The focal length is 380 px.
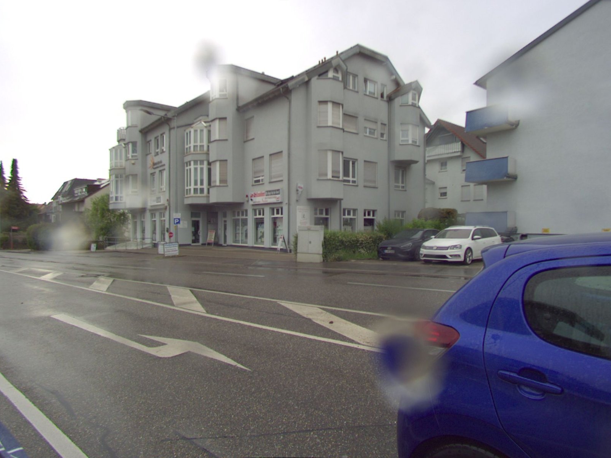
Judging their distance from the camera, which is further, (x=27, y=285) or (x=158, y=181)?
(x=158, y=181)

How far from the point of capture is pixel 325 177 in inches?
879

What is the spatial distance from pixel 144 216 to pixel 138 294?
2667 centimetres

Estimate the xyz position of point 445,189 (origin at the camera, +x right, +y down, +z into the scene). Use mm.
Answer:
(14488, -4043, 40413)

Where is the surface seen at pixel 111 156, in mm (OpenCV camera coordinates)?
(-17727, -6460, 33881)

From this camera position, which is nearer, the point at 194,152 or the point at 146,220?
the point at 194,152

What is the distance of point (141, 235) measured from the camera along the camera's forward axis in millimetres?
33784

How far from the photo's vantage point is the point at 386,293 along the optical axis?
8.75 m

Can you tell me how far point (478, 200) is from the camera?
37.7 m

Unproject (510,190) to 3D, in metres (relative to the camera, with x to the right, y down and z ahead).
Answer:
(10.59, -1.95, 20.28)

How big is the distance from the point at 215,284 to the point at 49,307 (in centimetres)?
414

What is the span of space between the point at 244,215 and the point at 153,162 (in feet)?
34.4

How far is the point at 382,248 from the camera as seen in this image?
16.9 metres

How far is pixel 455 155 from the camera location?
38810 mm

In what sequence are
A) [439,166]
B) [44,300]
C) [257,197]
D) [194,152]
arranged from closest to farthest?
[44,300], [257,197], [194,152], [439,166]

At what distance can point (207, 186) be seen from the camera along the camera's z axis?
26857mm

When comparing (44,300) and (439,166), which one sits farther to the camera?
(439,166)

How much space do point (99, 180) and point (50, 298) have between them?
68009 mm

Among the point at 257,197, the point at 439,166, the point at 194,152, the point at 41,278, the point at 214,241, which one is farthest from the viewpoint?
the point at 439,166

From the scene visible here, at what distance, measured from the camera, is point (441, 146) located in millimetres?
39767

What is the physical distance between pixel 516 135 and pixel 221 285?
17.4m

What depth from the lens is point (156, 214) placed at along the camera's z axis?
99.7ft

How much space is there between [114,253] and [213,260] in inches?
508
